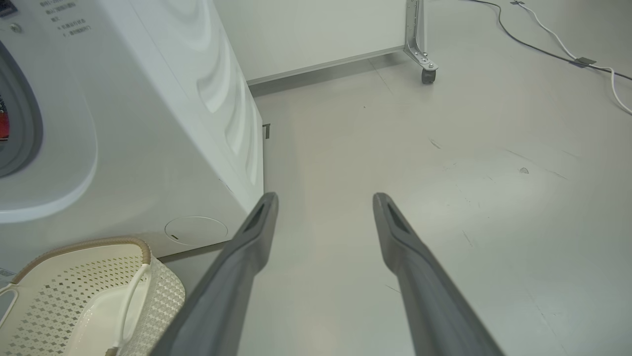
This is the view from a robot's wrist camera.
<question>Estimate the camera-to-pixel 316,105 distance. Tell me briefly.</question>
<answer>Looks like 32.9 inches.</answer>
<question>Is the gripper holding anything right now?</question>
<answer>No, its two fingers are open with nothing between them but bare floor behind.</answer>
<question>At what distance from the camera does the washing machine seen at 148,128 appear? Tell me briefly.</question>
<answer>That's 11.8 inches.</answer>
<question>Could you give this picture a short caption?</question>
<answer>Open gripper facing a laundry area</answer>
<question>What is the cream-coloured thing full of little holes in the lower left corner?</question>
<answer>It's a perforated laundry basket with a tan rim.</answer>
